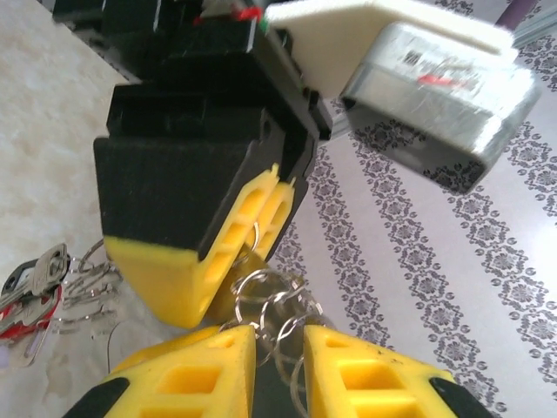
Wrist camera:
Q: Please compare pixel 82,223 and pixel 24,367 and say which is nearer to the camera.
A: Pixel 24,367.
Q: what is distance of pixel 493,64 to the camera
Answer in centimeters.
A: 7.7 centimetres.
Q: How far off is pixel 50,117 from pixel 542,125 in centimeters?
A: 85.8 centimetres.
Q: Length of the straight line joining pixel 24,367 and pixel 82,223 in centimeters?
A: 17.3 centimetres.
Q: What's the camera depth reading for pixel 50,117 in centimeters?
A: 44.2 centimetres.
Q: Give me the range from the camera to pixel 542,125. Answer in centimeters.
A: 67.6 centimetres.
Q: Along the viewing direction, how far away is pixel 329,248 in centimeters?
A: 77.9 centimetres.
